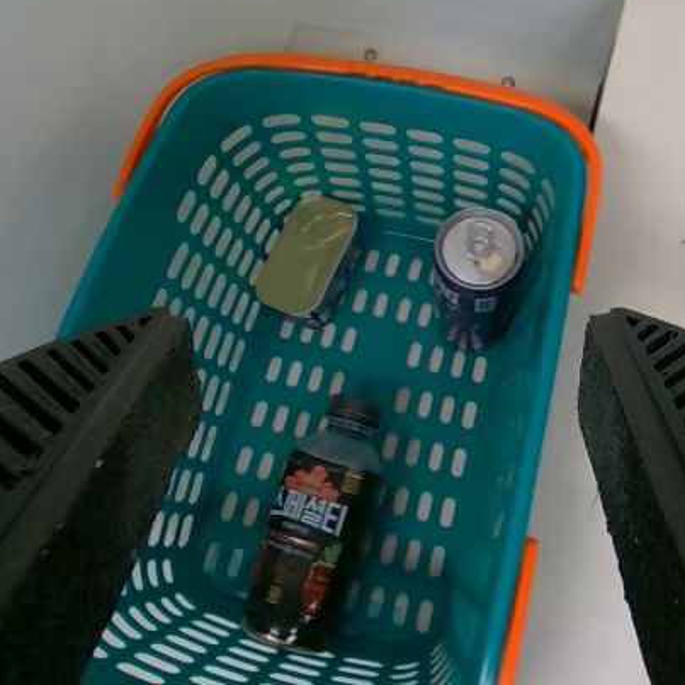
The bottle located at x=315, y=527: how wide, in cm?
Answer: 6.2 centimeters
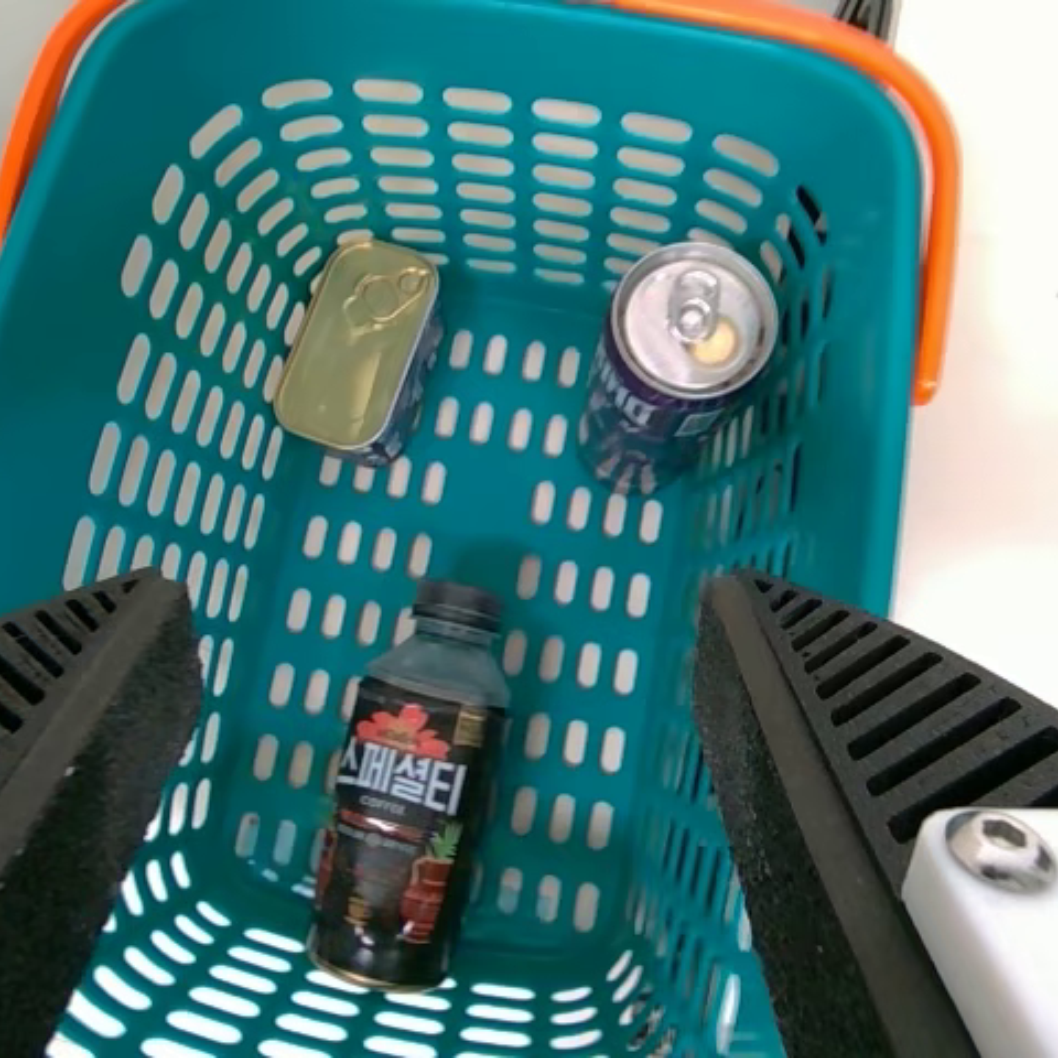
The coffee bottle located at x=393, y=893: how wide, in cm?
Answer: 6.2 centimeters
